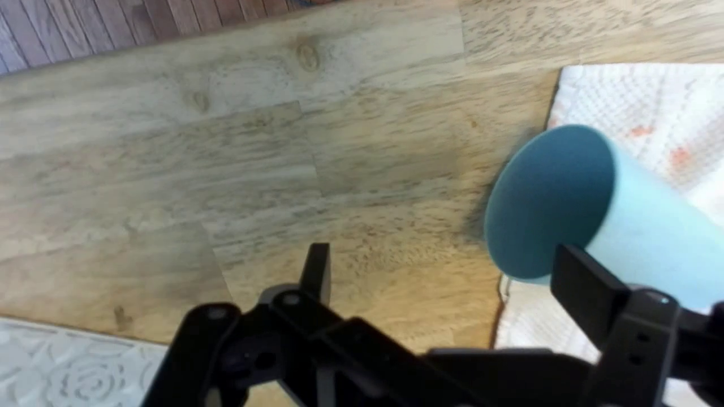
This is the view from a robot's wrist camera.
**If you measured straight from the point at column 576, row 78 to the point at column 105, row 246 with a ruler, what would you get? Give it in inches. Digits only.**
12.5

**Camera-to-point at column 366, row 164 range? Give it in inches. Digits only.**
10.3

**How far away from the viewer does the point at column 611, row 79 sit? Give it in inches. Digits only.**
9.4

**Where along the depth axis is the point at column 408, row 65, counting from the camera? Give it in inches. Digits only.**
9.3

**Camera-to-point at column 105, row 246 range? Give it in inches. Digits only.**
11.1

